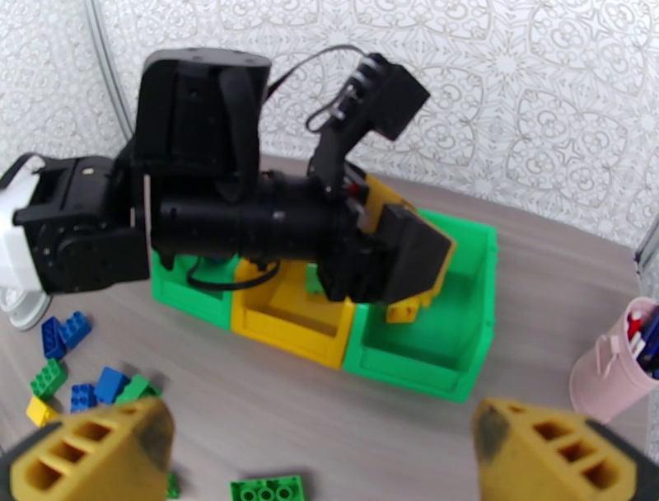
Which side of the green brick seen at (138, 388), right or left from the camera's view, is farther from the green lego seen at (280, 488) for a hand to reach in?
left

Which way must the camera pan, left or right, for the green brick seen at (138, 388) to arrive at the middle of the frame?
left

